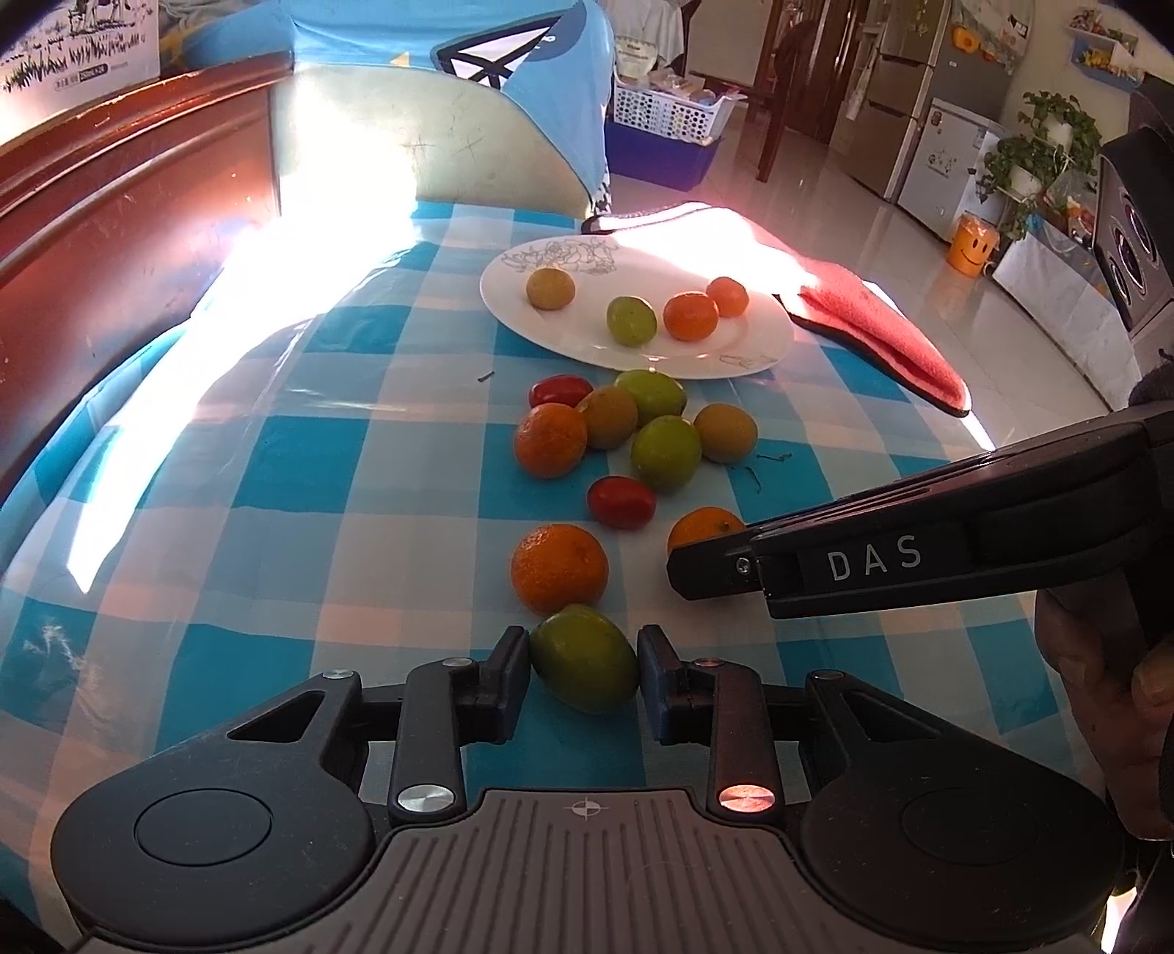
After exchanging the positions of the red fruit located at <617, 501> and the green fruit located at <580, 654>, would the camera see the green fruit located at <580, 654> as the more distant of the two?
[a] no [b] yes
b
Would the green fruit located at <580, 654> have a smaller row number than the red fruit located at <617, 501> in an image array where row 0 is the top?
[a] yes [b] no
b
